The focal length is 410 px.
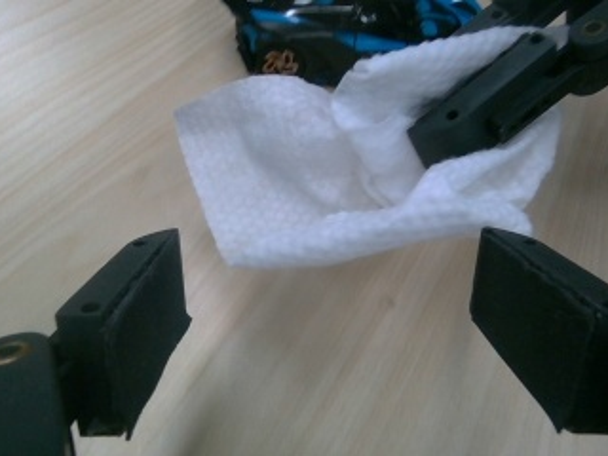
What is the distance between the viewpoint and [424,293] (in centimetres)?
15.7

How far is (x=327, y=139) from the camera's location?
12.5 centimetres

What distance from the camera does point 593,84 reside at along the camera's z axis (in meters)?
0.107

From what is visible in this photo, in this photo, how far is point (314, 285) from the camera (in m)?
0.153

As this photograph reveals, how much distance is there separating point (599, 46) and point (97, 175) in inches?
6.56

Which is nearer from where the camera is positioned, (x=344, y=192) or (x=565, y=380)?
(x=565, y=380)

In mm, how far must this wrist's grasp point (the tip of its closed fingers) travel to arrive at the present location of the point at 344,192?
25

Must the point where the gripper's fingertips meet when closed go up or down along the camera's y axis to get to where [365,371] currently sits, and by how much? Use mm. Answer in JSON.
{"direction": "down", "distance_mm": 41}

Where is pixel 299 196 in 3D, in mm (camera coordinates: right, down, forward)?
(-2, -10, 129)

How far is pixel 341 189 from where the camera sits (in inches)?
5.07

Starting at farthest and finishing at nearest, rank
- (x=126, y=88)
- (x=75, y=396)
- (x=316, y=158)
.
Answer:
(x=126, y=88), (x=316, y=158), (x=75, y=396)

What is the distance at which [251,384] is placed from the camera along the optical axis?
132 mm

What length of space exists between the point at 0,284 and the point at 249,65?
140 millimetres

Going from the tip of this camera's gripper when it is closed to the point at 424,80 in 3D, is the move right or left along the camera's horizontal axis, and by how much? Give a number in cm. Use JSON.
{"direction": "right", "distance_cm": 2.5}

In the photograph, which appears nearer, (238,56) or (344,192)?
(344,192)

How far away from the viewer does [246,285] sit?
0.149 metres

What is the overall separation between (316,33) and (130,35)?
0.320 feet

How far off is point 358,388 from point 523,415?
5.7 cm

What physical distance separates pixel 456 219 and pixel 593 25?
0.056 m

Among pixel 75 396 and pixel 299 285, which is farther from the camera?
pixel 299 285

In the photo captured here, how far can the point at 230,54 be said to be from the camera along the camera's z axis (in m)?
0.209

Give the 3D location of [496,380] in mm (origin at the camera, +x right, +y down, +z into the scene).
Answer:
(67, 53, 145)

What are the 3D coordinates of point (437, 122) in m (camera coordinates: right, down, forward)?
(0.033, -0.026, 0.104)

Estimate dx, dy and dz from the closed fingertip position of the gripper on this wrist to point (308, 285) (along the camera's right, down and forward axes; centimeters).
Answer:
(-0.4, 1.4, 3.9)

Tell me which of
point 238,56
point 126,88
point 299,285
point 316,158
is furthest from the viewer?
point 238,56

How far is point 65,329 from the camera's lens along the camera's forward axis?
0.061 metres

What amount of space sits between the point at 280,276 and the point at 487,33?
9.9 cm
